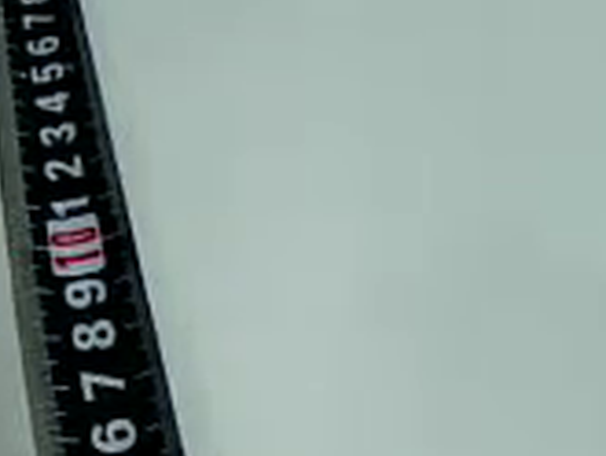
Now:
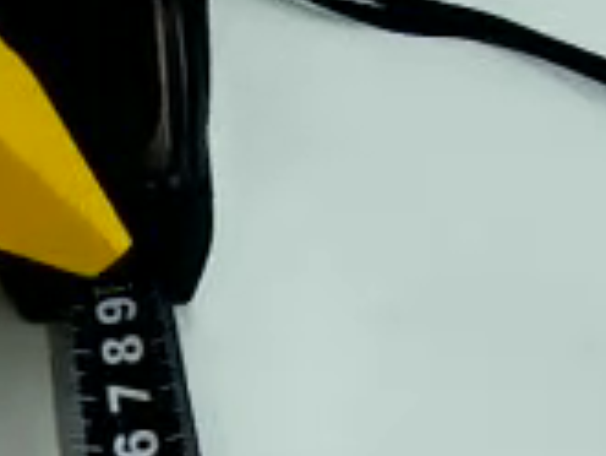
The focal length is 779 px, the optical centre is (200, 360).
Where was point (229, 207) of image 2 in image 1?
out of view
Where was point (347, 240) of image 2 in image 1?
out of view
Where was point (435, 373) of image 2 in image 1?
out of view
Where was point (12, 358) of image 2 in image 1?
out of view
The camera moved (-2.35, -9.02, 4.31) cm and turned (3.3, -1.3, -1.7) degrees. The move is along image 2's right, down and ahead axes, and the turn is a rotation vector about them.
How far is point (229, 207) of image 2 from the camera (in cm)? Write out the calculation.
In image 1: out of view, so can't triangulate
Depth: about 17.1 cm
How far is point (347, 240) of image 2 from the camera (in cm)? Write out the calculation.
In image 1: out of view, so can't triangulate
Depth: about 16.8 cm
